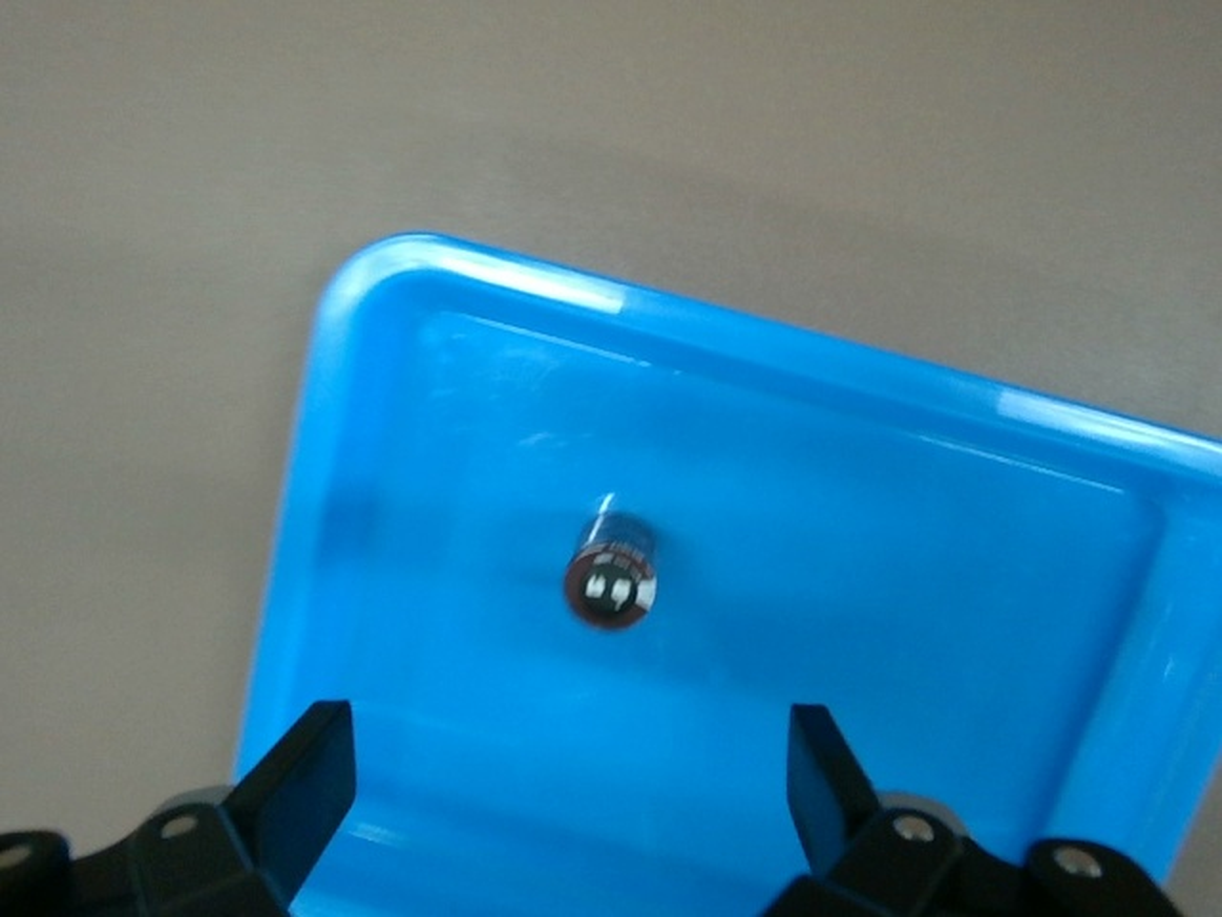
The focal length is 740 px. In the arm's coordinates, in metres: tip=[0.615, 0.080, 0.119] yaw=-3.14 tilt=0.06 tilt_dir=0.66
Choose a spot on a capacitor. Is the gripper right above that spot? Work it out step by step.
Capacitor: pixel (611, 574)
Spot straight below the gripper: (598, 624)
Offset right in the image ≈ 0.005 m
Offset up in the image ≈ 0.017 m
Image right, in the arm's axes = (cos(yaw), sin(yaw)) = (cos(-3.14), sin(-3.14)) = (-1.000, -0.002)
Image up, in the arm's axes = (-sin(yaw), cos(yaw)) = (0.002, -1.000)
Move = offset right · image right + offset up · image up = 0.005 · (-1.000, -0.002) + 0.017 · (0.002, -1.000) = (-0.005, -0.017) m
New position = tip + move = (0.615, 0.080) + (-0.005, -0.017) = (0.610, 0.063) m
Length of the move = √((-0.005)² + (-0.017)²) = 0.018 m
Lined up (within 0.02 m)? 0.018 < 0.02, so yes
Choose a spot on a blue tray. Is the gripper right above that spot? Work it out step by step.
Blue tray: pixel (917, 574)
Spot straight below the gripper: (598, 624)
Offset right in the image ≈ 0.119 m
Offset up in the image ≈ 0.005 m
Image right, in the arm's axes = (cos(yaw), sin(yaw)) = (cos(-3.14), sin(-3.14)) = (-1.000, -0.002)
Image up, in the arm's axes = (-sin(yaw), cos(yaw)) = (0.002, -1.000)
Move = offset right · image right + offset up · image up = 0.119 · (-1.000, -0.002) + 0.005 · (0.002, -1.000) = (-0.119, -0.005) m
New position = tip + move = (0.615, 0.080) + (-0.119, -0.005) = (0.496, 0.075) m
Length of the move = √((-0.119)² + (-0.005)²) = 0.119 m
Lined up (within 0.02 m)? 0.119 ≥ 0.02, so no
